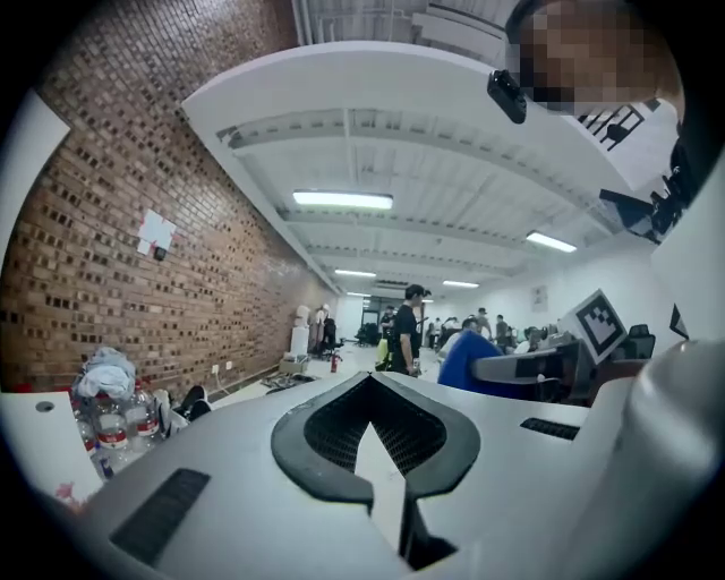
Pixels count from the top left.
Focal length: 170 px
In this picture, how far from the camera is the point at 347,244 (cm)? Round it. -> 399 centimetres.
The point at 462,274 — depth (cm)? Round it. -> 451 centimetres.
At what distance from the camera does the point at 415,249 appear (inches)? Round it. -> 153 inches.
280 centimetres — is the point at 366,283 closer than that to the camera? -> No.
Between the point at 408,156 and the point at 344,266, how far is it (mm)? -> 3424 millimetres.
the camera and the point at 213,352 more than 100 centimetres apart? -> Yes.
